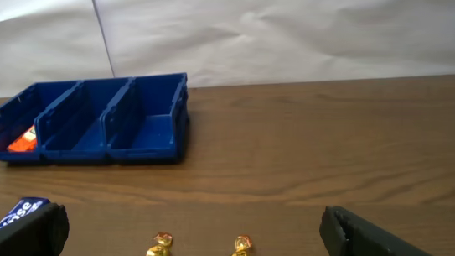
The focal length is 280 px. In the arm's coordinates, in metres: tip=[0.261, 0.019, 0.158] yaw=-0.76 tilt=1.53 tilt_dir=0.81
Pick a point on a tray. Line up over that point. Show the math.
Tray: at (85, 120)
Spot straight below the gripper: below the picture
Offset right in the picture ≈ -0.224 m
Offset up in the picture ≈ 0.354 m
Picture right, in the arm's axes = (cos(yaw), sin(yaw)) = (cos(-0.76), sin(-0.76)) = (0.725, -0.689)
Picture up, in the arm's axes = (-sin(yaw), cos(yaw)) = (0.689, 0.725)
Move = offset right × picture right + offset up × picture up = -0.224 × (0.725, -0.689) + 0.354 × (0.689, 0.725) = (0.082, 0.411) m
Goal = tip + move = (0.261, 0.019) + (0.082, 0.411) = (0.343, 0.430) m
Length of the move = √(0.082² + 0.411²) = 0.419 m
Lined up before moving (within 0.02 m)? 0.419 ≥ 0.02, so no
